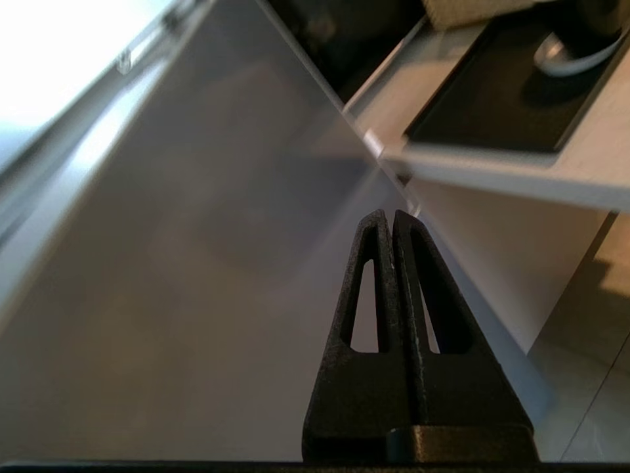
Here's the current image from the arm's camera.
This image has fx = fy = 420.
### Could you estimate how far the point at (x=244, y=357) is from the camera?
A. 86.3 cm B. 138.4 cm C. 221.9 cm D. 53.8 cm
D. 53.8 cm

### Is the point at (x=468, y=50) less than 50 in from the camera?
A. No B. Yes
B. Yes

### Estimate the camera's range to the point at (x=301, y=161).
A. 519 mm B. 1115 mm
A. 519 mm

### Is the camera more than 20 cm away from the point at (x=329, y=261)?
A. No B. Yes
B. Yes

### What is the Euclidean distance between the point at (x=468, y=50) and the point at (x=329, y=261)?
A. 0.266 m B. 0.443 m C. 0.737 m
B. 0.443 m

